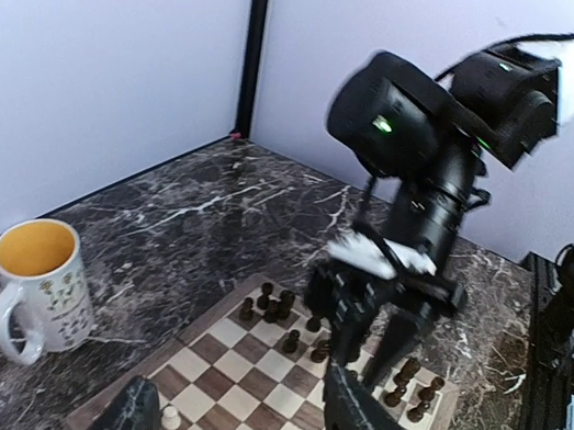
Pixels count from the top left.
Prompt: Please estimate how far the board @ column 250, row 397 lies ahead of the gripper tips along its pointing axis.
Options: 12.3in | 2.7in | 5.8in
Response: 5.8in

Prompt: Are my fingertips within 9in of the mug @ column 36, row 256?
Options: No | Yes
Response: No

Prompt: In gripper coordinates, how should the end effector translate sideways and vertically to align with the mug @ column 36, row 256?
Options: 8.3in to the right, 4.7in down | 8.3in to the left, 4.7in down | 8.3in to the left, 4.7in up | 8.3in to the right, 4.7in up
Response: 8.3in to the left, 4.7in down

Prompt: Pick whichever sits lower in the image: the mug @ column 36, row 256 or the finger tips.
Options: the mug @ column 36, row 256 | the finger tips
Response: the finger tips

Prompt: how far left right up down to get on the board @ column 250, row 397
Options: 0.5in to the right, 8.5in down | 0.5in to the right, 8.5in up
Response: 0.5in to the right, 8.5in down

